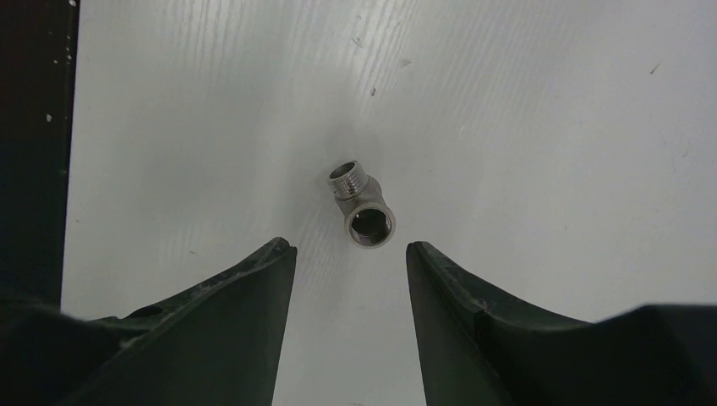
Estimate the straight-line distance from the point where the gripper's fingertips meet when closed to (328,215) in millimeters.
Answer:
74

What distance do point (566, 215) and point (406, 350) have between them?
14.8 centimetres

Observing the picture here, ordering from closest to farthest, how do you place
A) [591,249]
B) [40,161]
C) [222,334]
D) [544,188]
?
[222,334] < [40,161] < [544,188] < [591,249]

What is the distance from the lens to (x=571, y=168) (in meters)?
0.231

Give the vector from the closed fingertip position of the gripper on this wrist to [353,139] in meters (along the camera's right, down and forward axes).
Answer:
(0.001, -0.053, 0.056)

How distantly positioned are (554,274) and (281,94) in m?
0.225

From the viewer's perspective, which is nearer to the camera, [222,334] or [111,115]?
[222,334]

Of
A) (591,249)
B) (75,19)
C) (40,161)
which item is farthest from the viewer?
(591,249)

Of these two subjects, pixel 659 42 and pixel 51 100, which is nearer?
pixel 51 100

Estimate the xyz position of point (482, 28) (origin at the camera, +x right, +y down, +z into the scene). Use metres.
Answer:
(0.067, -0.092, 0.192)

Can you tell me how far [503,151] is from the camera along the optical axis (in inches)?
8.66

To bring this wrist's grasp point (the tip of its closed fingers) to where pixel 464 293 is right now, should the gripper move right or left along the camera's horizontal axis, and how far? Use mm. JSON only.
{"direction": "right", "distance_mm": 29}

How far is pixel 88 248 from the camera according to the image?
8.28 inches

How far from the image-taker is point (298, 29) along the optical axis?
0.594 feet

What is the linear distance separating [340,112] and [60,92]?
0.139 m

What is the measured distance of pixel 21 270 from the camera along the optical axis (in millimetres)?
209

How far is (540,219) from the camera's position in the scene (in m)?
0.243

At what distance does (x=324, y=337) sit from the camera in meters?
0.255

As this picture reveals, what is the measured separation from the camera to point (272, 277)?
4.50 inches

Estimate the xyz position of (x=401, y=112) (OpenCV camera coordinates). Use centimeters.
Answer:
(2.5, -4.9, 20.3)

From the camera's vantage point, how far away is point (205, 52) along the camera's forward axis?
179 millimetres

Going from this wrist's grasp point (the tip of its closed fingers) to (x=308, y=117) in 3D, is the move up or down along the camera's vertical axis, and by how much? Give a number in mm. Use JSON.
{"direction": "up", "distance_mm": 63}

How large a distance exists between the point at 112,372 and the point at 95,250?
0.207 meters

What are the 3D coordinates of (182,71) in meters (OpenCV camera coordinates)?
(-0.087, -0.065, 0.181)

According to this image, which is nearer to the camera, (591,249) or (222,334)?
(222,334)

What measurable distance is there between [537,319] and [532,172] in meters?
0.183

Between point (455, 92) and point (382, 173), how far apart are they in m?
0.061
